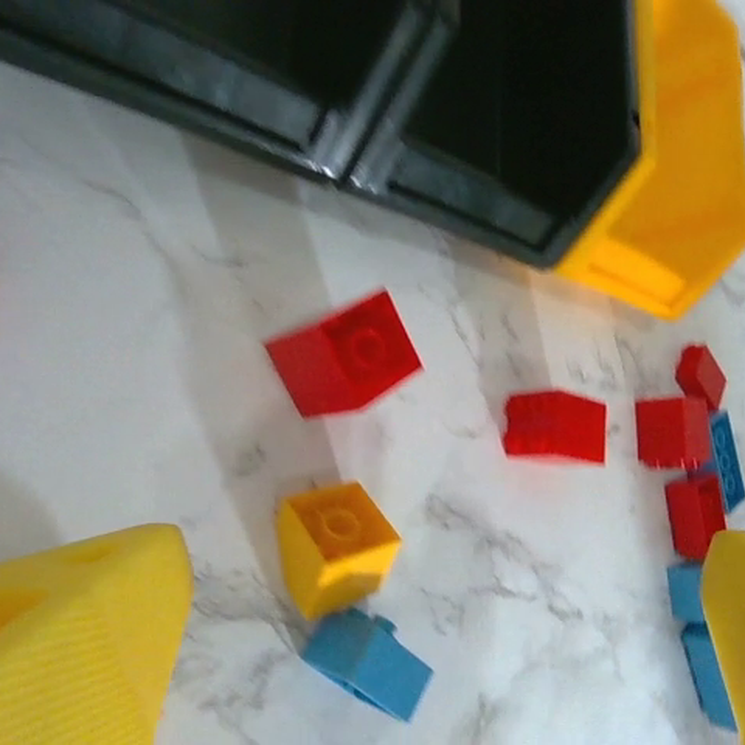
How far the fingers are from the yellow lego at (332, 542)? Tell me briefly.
Something like 11.5 cm.
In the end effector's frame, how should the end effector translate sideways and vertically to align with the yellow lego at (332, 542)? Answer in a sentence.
The gripper should go 3.8 cm left and 7.6 cm down.
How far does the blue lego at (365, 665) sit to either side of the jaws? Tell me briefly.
2.6 cm left or so.
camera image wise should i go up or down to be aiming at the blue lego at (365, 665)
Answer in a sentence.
The gripper should go down.
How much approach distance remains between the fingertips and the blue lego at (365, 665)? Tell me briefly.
Still 5.5 cm.
